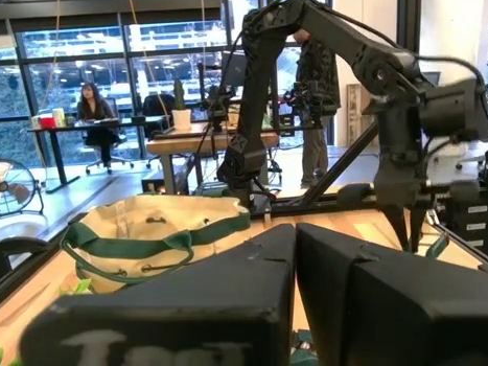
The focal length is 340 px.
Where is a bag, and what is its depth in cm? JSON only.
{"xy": [150, 228], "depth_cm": 44.3}
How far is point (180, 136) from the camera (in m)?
2.154
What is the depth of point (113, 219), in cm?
43.1
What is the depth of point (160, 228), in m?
0.441
